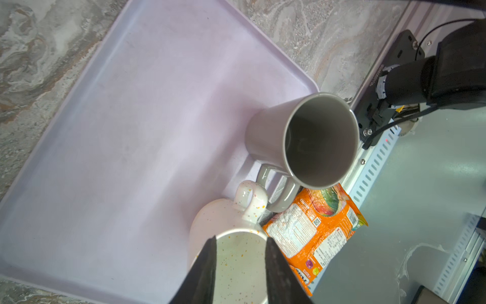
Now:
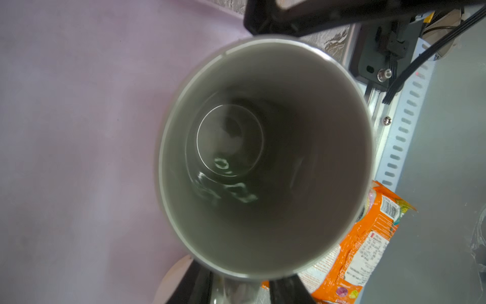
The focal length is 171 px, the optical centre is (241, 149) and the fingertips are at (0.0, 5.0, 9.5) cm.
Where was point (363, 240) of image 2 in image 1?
[331, 231]
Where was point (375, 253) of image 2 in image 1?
[336, 244]
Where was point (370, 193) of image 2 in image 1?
[343, 200]
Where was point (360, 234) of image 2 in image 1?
[330, 227]
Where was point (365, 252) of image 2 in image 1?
[330, 240]
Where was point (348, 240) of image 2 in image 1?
[322, 228]
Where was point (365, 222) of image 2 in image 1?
[335, 219]
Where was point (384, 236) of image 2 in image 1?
[345, 235]
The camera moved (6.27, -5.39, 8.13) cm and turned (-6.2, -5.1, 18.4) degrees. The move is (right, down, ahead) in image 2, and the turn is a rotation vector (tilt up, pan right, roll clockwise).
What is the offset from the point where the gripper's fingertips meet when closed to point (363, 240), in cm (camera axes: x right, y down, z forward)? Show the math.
Same point in image 1: (331, 231)
Lens distortion: small
Corrected for the turn = (331, 231) rotated by (6.2, 5.1, -18.4) degrees = (367, 179)
Disparity in y = 179 - 240 = -61 px
Pixels from centre = 179 - 149 = 30 px
Depth = (focal length * move down - pixels from centre * move ahead) / disparity = (171 * (-5.39) - 30 * 8.13) / (-61) = (-921.69 - 243.9) / (-61) = -1165.59 / (-61) = 19.1 cm
Right of the camera ≈ 13.7 cm
Down from the camera ≈ 9.6 cm
Offset = (right, down, depth) - fingertips = (13.7, 9.6, 19.1) - (0.0, 5.0, 9.5) = (13.7, 4.6, 9.6) cm
Between the fingers? no
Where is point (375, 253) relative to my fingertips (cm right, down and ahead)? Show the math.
Same point in image 1: (336, 244)
Lens distortion: small
Corrected for the turn = (336, 244) rotated by (6.2, 5.1, -18.4) degrees = (375, 189)
Disparity in y = 189 - 253 = -64 px
Pixels from centre = 189 - 149 = 40 px
Depth = (focal length * move down - pixels from centre * move ahead) / disparity = (171 * (-5.39) - 40 * 8.13) / (-64) = (-921.69 - 325.2) / (-64) = -1246.89 / (-64) = 19.5 cm
Right of the camera ≈ 15.4 cm
Down from the camera ≈ 11.2 cm
Offset = (right, down, depth) - fingertips = (15.4, 11.2, 19.5) - (0.0, 5.0, 9.5) = (15.4, 6.2, 10.0) cm
Between the fingers? no
